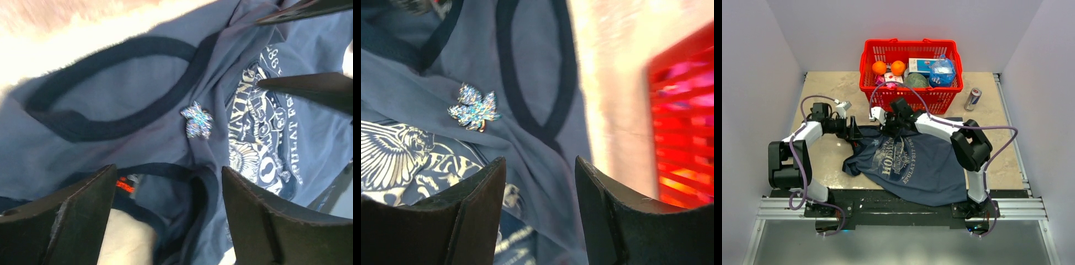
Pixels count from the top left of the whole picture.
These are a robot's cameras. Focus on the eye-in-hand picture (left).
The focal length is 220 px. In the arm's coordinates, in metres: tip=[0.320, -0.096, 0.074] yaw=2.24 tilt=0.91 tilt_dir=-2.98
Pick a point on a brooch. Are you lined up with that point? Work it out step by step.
Brooch: at (197, 120)
Going straight down, the gripper lands at: (137, 157)
Gap right in the image ≈ 0.067 m
Gap up in the image ≈ 0.033 m
Image right, in the arm's axes = (cos(yaw), sin(yaw)) = (cos(2.24), sin(2.24)) = (-0.620, 0.784)
Image up, in the arm's axes = (-sin(yaw), cos(yaw)) = (-0.784, -0.620)
Move = gap right * image right + gap up * image up = 0.067 * (-0.620, 0.784) + 0.033 * (-0.784, -0.620) = (-0.067, 0.032) m
Target = tip + move = (0.320, -0.096) + (-0.067, 0.032) = (0.253, -0.064) m
Distance to move = sqrt((-0.067)^2 + 0.032^2) = 0.074 m
Lined up (within 0.02 m)? 0.074 >= 0.02, so no
